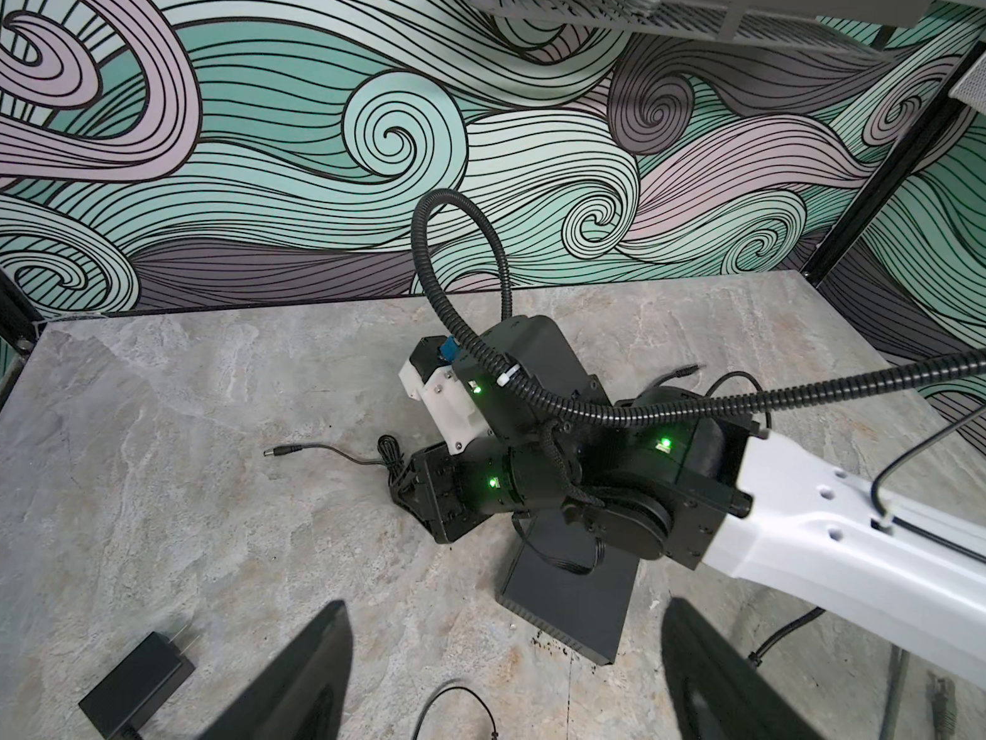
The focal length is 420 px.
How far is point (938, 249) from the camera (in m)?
0.643
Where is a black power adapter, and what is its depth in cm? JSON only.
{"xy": [123, 701], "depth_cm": 28.0}
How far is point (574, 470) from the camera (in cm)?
23.8
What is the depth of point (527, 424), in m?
0.248
